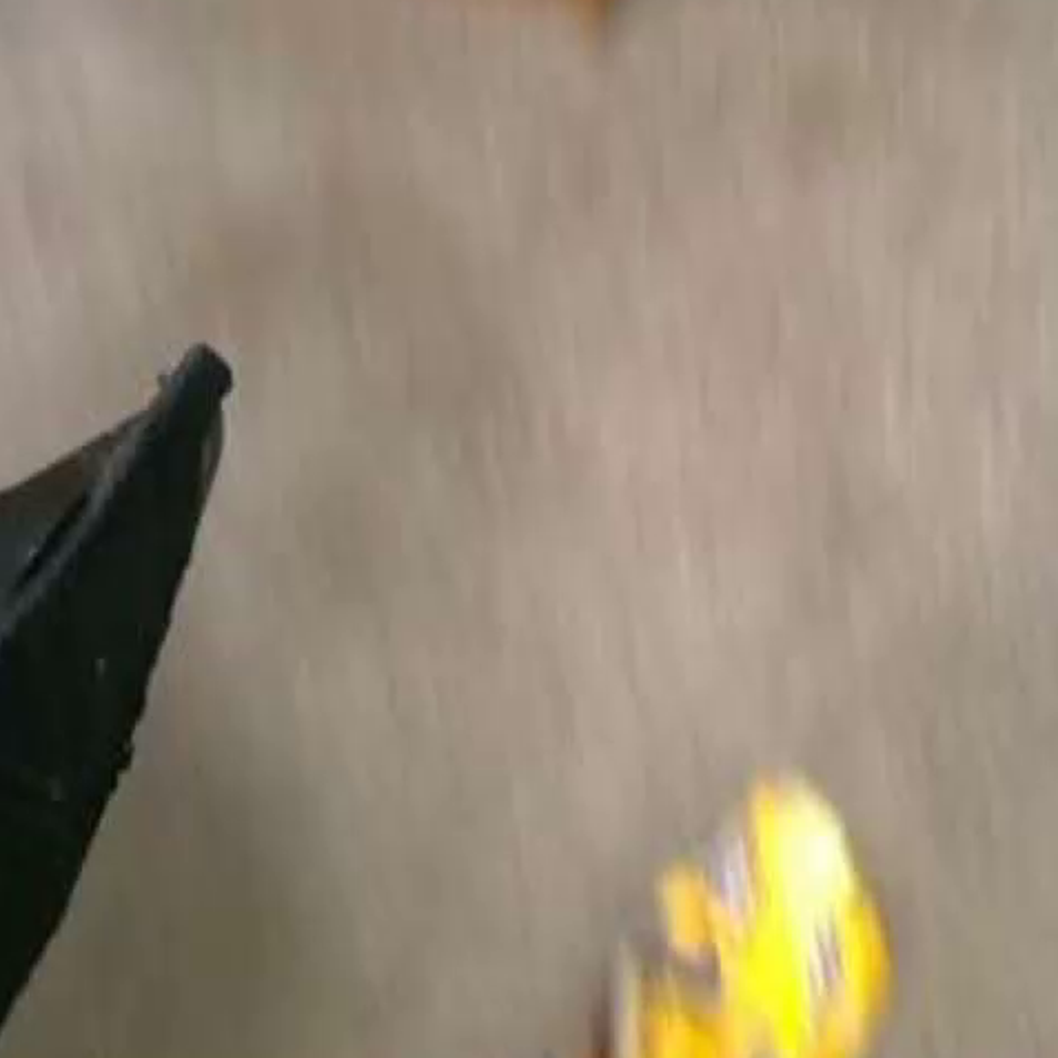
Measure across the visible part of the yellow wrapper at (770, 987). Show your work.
True size ~ 7.0 cm
Opposite edges: (652, 929), (871, 1036)
Size in the image = sqrt((871 - 652)**2 + (1036 - 929)**2) = 244 px
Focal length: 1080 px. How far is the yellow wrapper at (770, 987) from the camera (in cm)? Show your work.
Depth = focal length * true size / size in the image = 1080 * 7.0 / 244 = 31.0 cm
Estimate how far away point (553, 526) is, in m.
0.407
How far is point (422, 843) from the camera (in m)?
0.350
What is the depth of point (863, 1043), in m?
0.324
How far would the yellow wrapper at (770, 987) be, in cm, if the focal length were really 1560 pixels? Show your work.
Depth = focal length * true size / size in the image = 1560 * 7.0 / 244 = 44.8 cm
